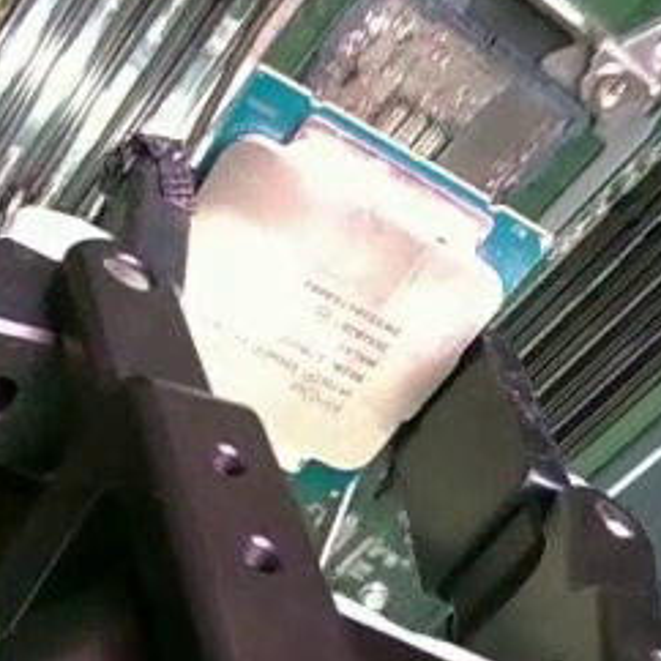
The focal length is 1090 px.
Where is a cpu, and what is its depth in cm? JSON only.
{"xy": [342, 304], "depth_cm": 14.9}
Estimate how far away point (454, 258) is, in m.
0.146
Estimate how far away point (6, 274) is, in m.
0.115
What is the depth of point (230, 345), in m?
0.152
